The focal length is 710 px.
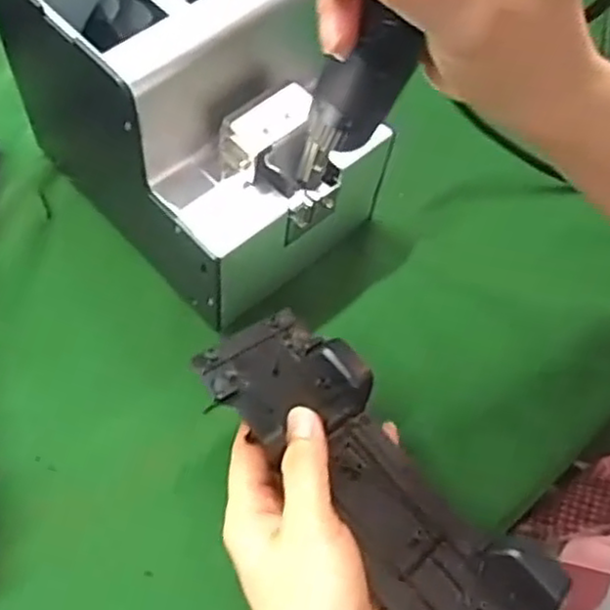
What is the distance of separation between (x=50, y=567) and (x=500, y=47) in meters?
0.296

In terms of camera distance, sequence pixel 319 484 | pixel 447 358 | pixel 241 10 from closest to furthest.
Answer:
1. pixel 319 484
2. pixel 241 10
3. pixel 447 358

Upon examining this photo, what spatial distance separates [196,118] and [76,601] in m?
0.244

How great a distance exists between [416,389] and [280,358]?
0.095 metres

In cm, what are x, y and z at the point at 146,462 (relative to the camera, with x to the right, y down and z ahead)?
(-8.4, 8.3, 36.2)

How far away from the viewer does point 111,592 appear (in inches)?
12.96

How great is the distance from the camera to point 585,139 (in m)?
0.285

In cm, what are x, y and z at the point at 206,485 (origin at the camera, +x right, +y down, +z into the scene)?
(-5.1, 9.3, 35.8)

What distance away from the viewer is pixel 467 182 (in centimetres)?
47.1

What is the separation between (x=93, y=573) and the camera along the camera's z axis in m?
0.332

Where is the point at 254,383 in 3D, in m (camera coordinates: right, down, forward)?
(-0.024, 0.037, 0.331)

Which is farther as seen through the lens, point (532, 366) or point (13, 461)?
point (532, 366)

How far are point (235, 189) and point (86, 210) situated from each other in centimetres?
12.1

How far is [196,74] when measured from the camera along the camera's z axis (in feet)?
1.102

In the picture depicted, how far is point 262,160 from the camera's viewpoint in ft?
1.132

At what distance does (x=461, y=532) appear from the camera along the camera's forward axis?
34.1cm

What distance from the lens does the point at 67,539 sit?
0.338 m

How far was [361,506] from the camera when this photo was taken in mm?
325

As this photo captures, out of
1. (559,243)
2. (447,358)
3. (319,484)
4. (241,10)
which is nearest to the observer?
(319,484)

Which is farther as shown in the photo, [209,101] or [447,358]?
[447,358]

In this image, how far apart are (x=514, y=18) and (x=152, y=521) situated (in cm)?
27.1

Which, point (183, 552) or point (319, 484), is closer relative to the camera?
point (319, 484)

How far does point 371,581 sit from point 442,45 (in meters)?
0.213
